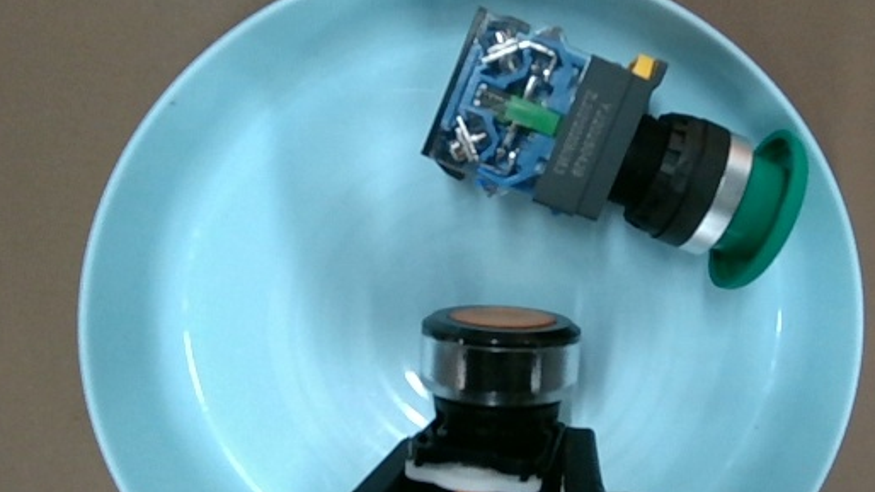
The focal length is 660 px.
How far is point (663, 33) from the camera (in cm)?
15.0
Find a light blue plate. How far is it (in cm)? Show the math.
Location: (278, 237)
Edges: (87, 252), (852, 240)
Span in pixels = sqrt((852 - 87)^2 + (252 - 240)^2) = 765 px
Physical span: about 17.5 cm
Distance = focal length * physical span / span in pixels = 660 * 17.5 / 765 = 15.1 cm
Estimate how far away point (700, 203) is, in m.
0.141
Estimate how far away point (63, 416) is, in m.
0.176
